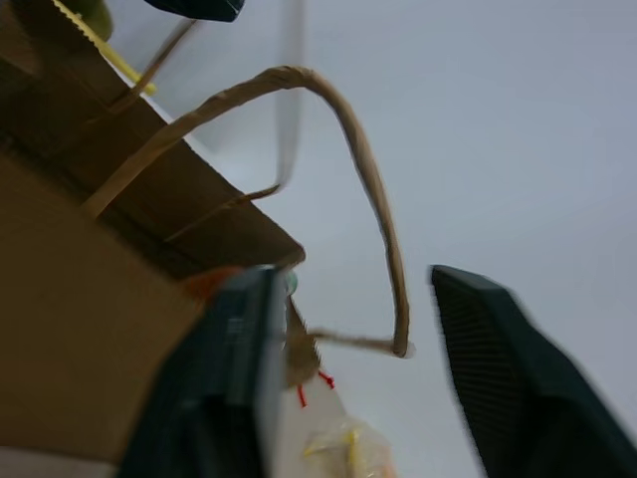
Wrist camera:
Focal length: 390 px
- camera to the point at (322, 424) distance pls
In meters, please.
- 0.479 m.
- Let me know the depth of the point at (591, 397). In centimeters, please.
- 6.2 cm.
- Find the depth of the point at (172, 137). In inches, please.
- 7.1 in.
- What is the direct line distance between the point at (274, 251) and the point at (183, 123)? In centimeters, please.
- 18.3 cm.
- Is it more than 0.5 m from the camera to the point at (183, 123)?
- No.
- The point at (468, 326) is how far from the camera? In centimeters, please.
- 8.0 cm.
